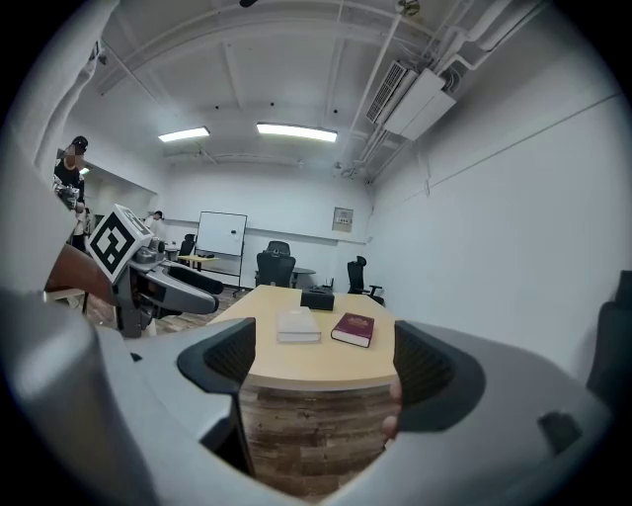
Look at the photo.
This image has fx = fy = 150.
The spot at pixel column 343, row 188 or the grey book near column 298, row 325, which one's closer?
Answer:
the grey book near column 298, row 325
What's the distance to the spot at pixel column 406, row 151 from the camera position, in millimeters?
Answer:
It's about 2100mm away.
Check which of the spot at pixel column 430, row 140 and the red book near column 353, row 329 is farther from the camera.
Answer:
The spot at pixel column 430, row 140 is the farther one.
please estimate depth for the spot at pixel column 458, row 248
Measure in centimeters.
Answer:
Its depth is about 116.2cm.
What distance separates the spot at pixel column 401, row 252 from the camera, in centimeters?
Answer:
Around 212.8cm.
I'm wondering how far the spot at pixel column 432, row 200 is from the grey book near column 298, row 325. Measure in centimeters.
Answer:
201.5cm
